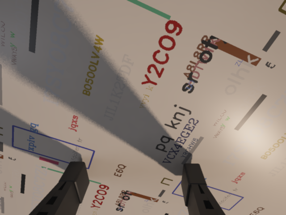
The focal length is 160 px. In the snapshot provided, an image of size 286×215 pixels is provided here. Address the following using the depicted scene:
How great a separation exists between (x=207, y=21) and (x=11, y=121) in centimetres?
11.4

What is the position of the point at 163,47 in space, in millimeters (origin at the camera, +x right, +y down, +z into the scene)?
(9, -27, 72)

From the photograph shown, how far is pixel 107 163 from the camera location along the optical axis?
10.7cm

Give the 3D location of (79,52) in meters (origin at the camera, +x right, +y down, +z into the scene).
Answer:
(-0.029, -0.025, 0.074)

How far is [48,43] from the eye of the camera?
0.07m

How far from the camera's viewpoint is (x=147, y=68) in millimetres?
76

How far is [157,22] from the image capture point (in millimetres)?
68

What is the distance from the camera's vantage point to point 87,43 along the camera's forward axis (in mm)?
72

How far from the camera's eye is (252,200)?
119mm

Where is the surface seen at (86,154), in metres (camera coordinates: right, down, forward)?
(-0.036, 0.029, 0.103)

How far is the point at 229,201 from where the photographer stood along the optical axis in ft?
0.40

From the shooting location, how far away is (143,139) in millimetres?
96

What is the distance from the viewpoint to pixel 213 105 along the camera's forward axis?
0.277 ft
